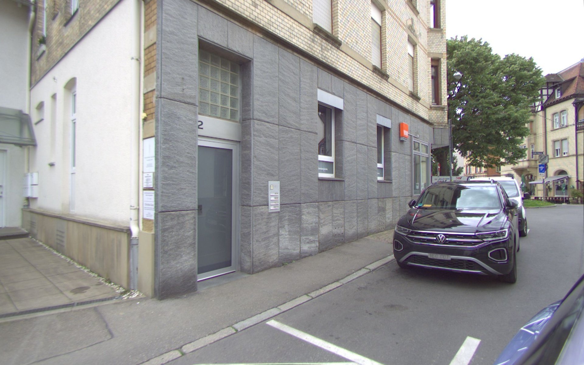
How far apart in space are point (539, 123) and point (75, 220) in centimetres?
4983

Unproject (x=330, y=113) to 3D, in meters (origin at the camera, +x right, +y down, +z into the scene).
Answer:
(1.08, -1.60, 7.66)

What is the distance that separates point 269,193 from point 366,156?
389 centimetres

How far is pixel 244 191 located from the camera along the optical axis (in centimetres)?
528

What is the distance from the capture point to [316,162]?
647 cm

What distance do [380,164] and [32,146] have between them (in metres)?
10.5

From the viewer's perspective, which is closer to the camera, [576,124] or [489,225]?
[489,225]

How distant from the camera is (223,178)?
5136mm

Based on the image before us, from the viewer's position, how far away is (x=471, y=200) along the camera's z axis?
706 cm

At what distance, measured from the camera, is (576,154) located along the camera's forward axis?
33.7 m

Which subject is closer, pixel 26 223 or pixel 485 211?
pixel 485 211

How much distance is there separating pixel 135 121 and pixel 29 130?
7129 mm

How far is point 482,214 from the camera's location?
15.8 feet

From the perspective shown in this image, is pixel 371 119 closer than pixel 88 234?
No

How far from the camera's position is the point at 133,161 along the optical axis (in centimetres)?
424

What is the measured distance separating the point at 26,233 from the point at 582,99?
47.0 metres

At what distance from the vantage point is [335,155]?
758cm

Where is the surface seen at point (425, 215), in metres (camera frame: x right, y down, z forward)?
(2.33, 0.59, 5.13)

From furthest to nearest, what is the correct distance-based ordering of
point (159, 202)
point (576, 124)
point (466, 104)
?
point (576, 124) > point (466, 104) > point (159, 202)

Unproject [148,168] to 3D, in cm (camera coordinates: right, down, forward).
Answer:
(-196, -14, 425)

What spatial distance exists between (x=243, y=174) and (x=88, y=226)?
2.85 m

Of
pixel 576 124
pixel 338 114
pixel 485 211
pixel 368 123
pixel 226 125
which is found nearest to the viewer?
pixel 226 125

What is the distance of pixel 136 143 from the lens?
14.0 feet
